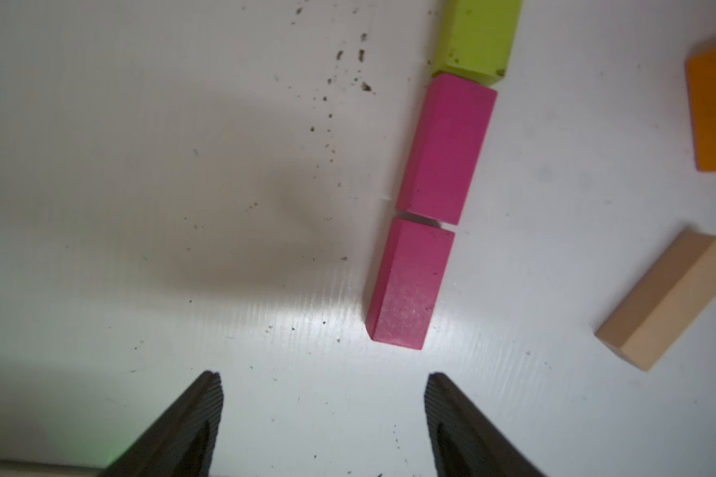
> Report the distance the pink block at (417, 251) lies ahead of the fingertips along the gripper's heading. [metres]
0.053
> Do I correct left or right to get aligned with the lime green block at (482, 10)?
right
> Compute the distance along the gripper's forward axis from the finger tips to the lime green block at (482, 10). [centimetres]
8.3
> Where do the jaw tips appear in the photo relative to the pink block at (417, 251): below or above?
below
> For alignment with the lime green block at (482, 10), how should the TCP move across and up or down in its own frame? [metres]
0.068 to the right, 0.115 up
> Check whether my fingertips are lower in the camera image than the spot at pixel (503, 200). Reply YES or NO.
YES
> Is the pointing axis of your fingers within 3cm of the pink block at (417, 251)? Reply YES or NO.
NO
